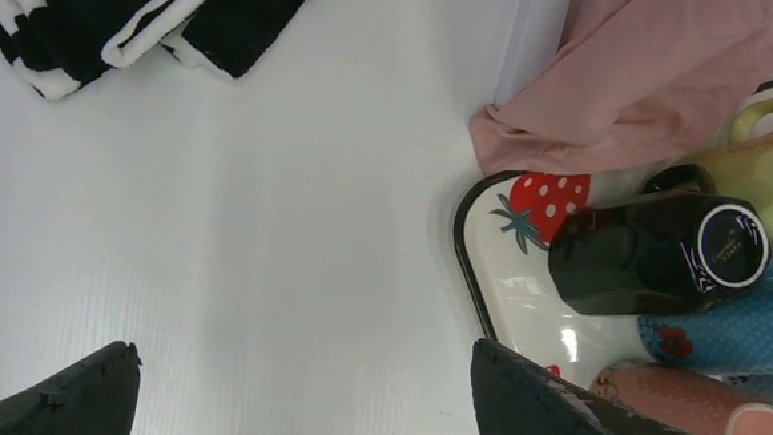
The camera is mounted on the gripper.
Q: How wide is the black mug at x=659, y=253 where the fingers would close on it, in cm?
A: 7.9 centimetres
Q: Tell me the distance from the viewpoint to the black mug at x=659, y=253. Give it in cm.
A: 33.1 centimetres
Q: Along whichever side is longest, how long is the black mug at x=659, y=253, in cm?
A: 12.6 centimetres
